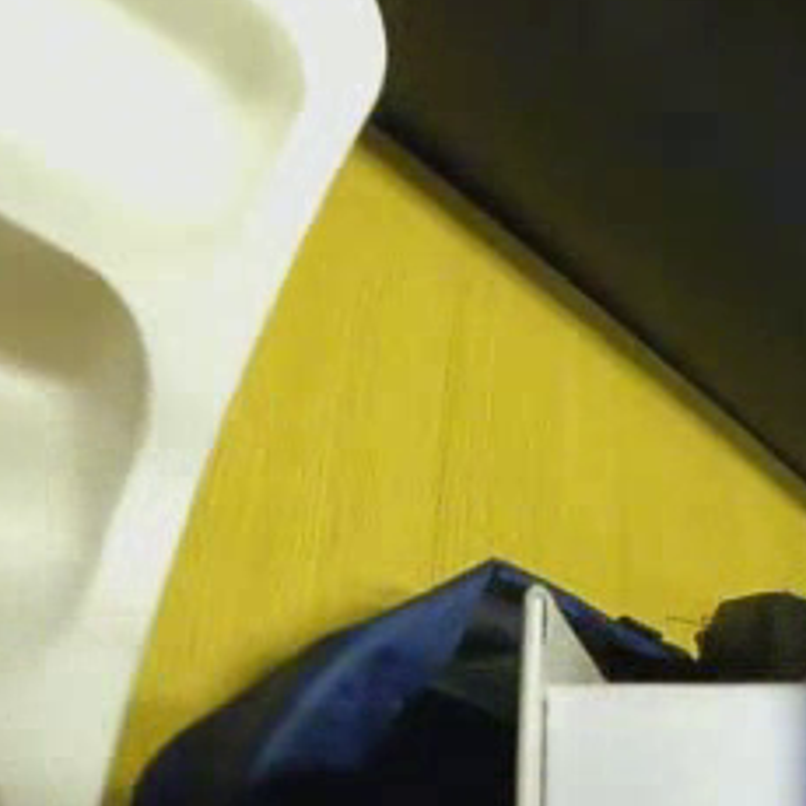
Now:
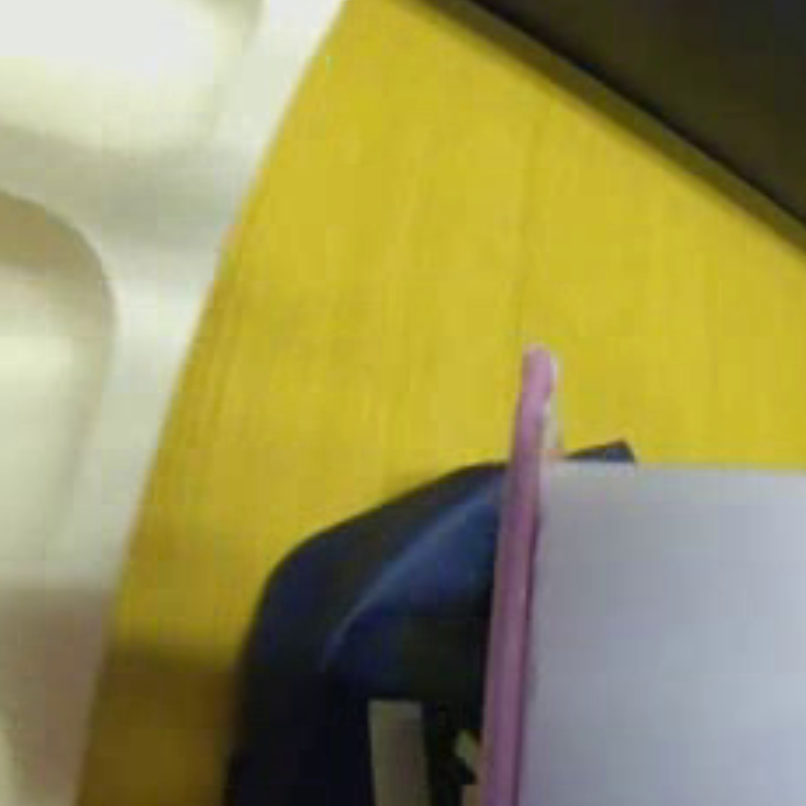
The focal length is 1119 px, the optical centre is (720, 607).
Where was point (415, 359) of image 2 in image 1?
[322, 506]
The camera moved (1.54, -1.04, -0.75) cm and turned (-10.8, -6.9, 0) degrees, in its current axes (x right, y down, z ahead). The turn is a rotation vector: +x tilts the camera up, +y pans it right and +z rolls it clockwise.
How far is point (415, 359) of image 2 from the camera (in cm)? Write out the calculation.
In image 1: (322, 506)
Lens distortion: too large to triangulate
Depth by eye ≈ 39.7 cm
